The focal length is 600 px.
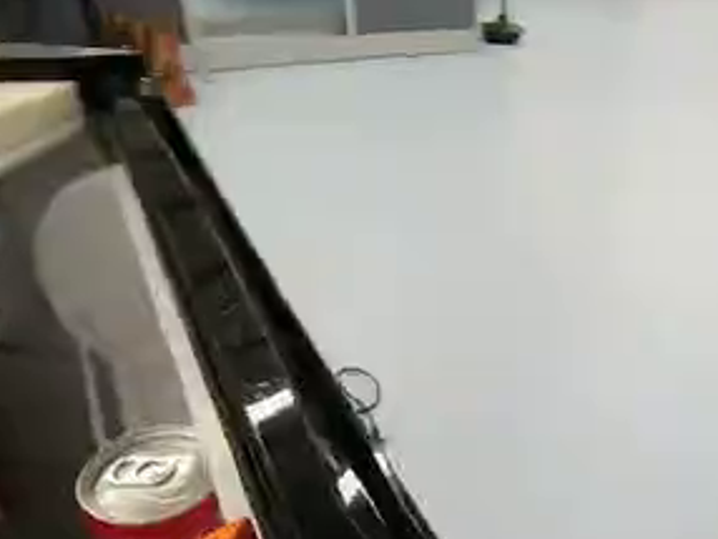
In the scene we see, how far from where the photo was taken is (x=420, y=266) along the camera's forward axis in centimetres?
188.8

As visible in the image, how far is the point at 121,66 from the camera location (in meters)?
0.464

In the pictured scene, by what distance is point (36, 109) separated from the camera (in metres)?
0.427

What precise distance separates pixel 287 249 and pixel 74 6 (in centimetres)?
177.1

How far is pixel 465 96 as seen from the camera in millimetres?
3375

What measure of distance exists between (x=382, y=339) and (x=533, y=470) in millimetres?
568

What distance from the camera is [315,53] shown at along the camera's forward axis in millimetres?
3915

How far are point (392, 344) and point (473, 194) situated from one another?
979 mm

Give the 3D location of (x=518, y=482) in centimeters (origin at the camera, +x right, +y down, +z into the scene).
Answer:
(30.1, 40.9, 109.3)

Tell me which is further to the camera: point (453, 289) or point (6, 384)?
point (453, 289)

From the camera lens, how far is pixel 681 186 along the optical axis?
2.349 meters

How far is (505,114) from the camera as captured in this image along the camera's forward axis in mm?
3123

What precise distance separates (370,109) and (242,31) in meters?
0.923

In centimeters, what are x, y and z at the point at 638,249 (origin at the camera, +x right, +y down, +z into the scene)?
(91.5, -8.6, 191.6)

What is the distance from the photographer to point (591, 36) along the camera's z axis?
4806 mm

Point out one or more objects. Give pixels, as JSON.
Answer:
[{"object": "red can", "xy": [149, 505]}, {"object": "door", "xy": [327, 525]}]

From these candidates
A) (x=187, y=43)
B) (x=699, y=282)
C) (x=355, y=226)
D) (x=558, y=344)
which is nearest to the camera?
(x=558, y=344)

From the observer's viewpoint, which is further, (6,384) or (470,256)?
(470,256)
